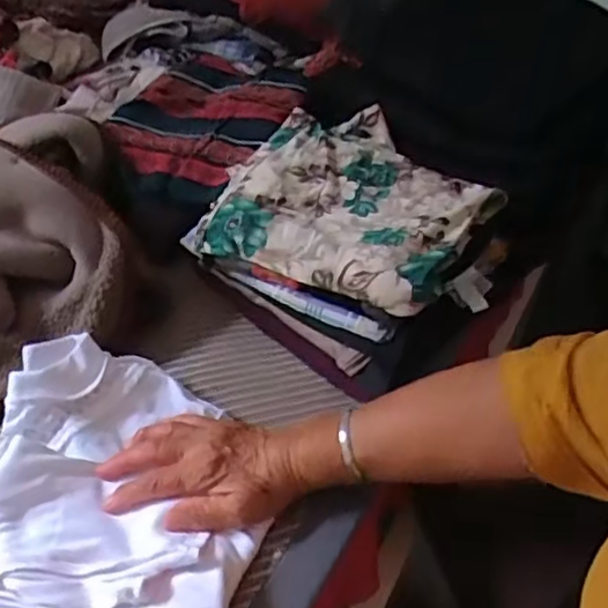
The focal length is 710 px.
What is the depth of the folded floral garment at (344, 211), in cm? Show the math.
Edges: (247, 159), (442, 292)
Physical span ≈ 22.6 cm
Apparent span = √((442 − 247)² + (292 − 159)²) = 236 px
Distance = focal length × physical span / apparent span = 710 × 22.6 / 236 = 68.0 cm
